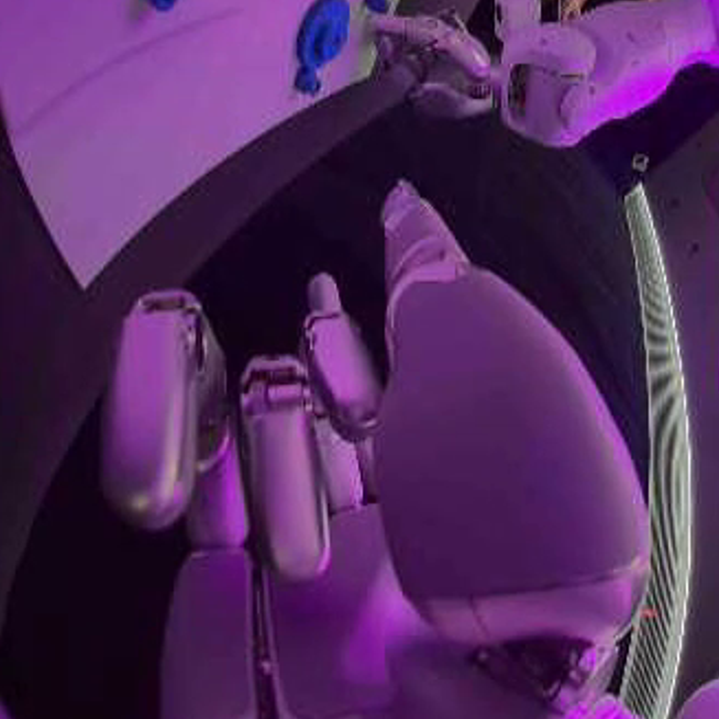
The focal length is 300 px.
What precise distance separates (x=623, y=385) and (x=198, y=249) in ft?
5.33

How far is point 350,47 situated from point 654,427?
1.74 metres

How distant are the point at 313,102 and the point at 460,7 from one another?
41.9 cm

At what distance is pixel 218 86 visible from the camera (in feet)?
0.54

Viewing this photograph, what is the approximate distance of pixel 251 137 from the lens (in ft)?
0.78

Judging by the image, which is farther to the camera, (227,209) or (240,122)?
(227,209)

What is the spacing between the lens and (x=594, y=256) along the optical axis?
1267 millimetres

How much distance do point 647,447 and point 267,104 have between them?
1.78 m

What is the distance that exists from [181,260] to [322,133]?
23.4 centimetres

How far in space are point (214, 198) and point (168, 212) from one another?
0.06 meters

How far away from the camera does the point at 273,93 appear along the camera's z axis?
0.720 feet

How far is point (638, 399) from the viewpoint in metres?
1.08

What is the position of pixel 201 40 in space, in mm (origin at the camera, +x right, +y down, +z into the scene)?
(-103, -146, 125)

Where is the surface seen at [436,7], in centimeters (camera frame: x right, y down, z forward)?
(10.3, -45.0, 33.0)

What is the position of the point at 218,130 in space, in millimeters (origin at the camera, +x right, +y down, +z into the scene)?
(-117, -140, 197)

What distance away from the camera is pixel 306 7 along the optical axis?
16.9 cm

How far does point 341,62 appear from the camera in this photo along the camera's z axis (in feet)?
0.88

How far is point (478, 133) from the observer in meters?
1.19

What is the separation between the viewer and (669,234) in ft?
4.27
